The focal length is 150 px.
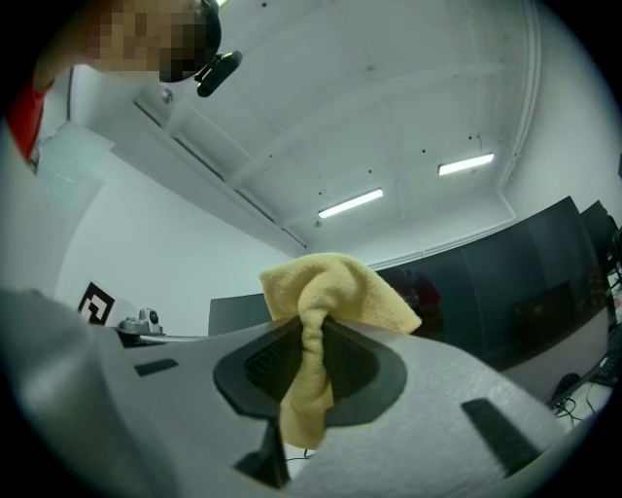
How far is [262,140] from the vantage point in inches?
81.30

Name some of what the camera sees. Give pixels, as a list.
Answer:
- dark monitor [525, 283]
- cloth [334, 291]

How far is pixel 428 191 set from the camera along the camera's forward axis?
8.636 feet

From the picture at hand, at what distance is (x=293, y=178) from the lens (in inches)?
107.83

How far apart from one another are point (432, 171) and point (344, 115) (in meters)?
2.084

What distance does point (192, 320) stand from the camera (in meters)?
1.351

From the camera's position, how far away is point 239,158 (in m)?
2.321

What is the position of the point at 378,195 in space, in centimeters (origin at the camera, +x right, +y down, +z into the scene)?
(110.9, -83.1, 224.3)

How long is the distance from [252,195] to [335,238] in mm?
2442

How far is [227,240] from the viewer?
2.222 metres

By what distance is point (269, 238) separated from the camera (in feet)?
10.416

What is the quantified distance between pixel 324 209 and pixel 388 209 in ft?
5.578

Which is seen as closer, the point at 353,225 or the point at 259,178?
the point at 259,178

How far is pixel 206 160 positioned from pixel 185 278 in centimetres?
220.3

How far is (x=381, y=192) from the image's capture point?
219.1 centimetres

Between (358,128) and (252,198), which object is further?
(252,198)

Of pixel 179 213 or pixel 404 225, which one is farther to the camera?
pixel 404 225

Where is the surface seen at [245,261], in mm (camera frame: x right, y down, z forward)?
(-1139, 277, 2382)
